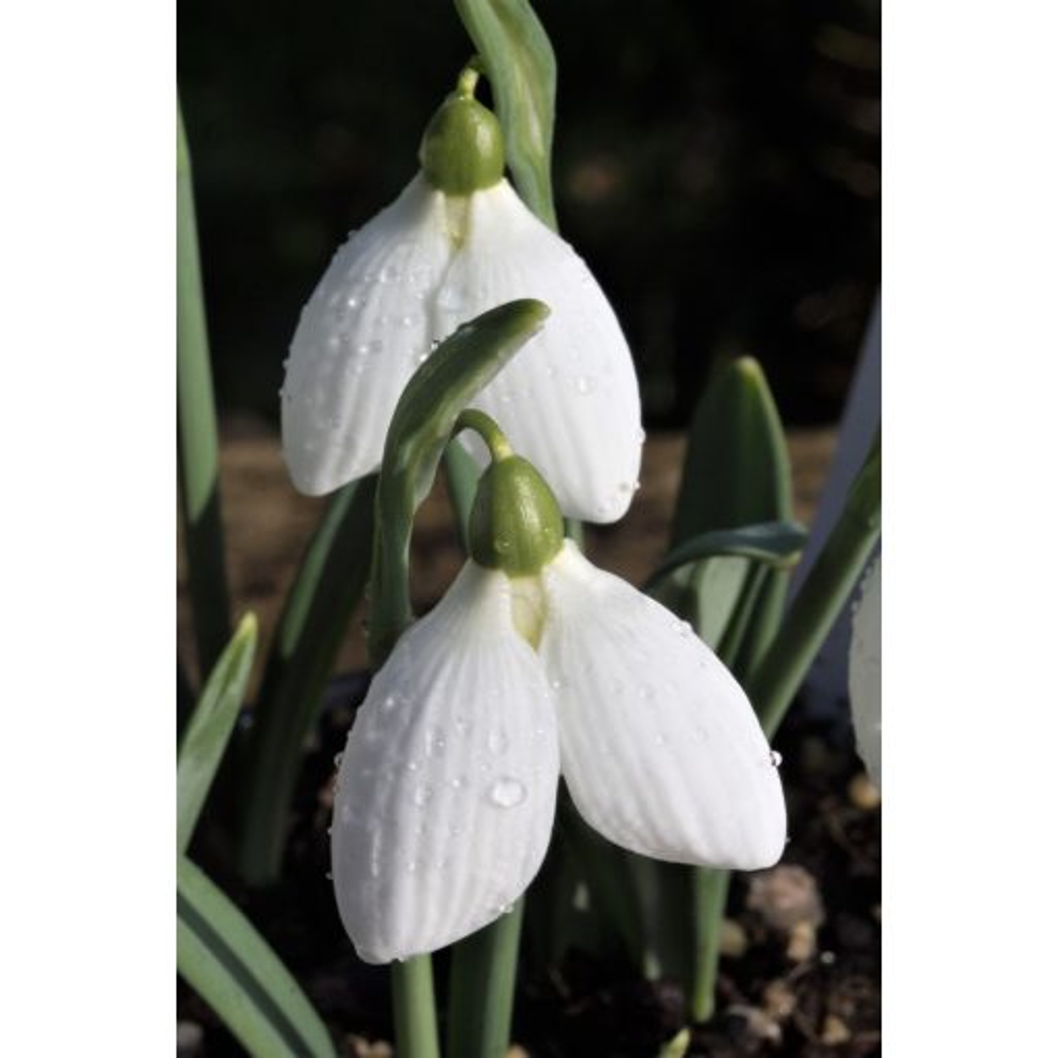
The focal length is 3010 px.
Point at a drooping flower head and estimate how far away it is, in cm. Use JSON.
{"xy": [536, 725], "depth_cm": 20.0}
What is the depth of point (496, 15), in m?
0.222
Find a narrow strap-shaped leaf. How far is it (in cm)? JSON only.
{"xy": [731, 575], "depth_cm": 25.9}
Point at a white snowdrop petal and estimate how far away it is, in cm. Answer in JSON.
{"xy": [444, 778], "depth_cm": 19.9}
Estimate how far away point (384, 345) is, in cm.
21.5
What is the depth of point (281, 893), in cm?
29.0
